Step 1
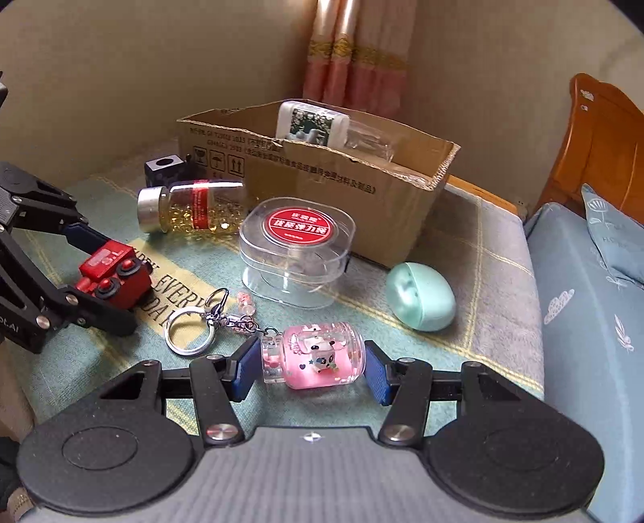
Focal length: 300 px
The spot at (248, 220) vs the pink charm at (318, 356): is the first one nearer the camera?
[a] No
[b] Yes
[a] No
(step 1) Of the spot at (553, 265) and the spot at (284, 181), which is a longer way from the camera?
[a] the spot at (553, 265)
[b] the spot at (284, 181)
[a] the spot at (553, 265)
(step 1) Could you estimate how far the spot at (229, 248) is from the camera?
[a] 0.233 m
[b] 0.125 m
[a] 0.233 m
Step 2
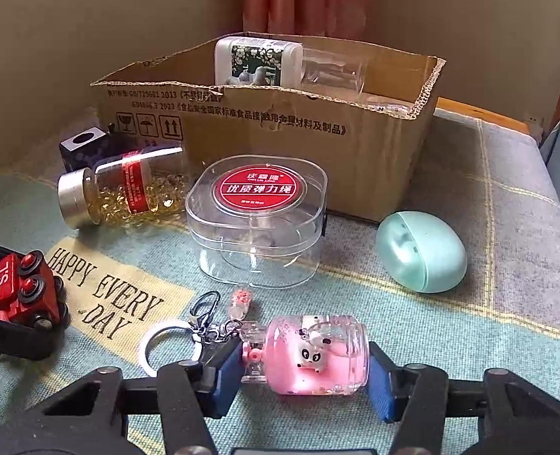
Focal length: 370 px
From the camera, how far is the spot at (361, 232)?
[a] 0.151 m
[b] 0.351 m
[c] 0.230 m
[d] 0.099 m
[c] 0.230 m
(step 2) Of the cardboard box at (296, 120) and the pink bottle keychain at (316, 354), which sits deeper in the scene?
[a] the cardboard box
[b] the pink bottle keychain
[a] the cardboard box
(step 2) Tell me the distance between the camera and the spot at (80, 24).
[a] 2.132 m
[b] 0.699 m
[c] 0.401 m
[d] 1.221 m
[c] 0.401 m
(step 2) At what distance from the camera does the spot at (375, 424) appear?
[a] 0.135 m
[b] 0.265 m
[a] 0.135 m
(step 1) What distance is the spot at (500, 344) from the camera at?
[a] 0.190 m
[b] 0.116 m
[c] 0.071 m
[a] 0.190 m
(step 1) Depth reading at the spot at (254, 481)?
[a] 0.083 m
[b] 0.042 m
[b] 0.042 m
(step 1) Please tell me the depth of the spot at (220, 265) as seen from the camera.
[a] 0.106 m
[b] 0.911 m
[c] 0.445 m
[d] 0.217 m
[d] 0.217 m
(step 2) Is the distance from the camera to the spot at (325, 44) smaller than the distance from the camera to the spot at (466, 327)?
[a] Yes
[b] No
[b] No
